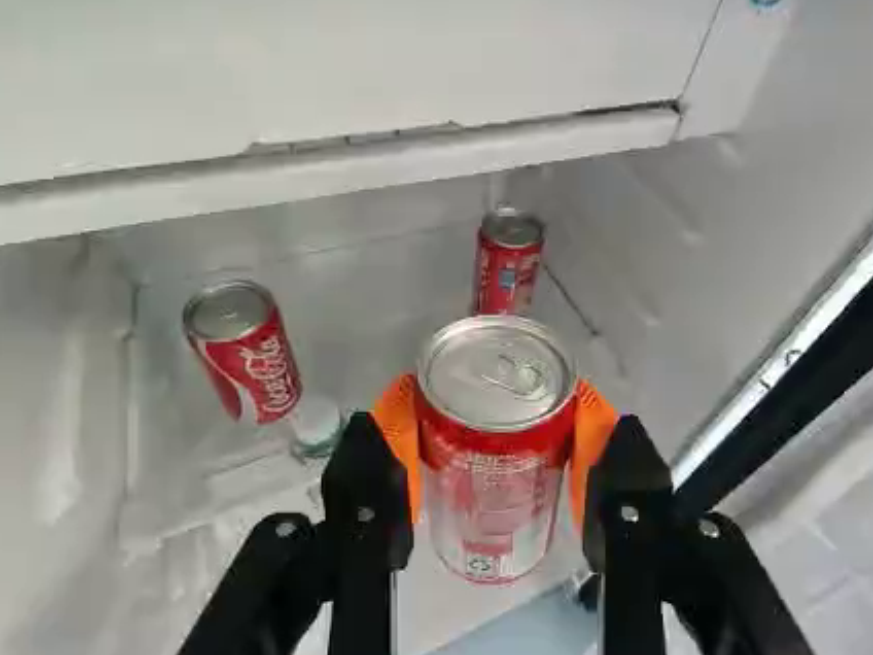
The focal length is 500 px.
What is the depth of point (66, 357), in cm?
29.3
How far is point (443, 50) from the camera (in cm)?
18.2
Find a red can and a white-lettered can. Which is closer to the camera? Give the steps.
Red can: at (495, 447), depth: about 16.5 cm
White-lettered can: at (248, 361), depth: about 32.1 cm
Compare the depths: 16.5 < 32.1
Closer to the camera: red can
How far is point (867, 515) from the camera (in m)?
0.24
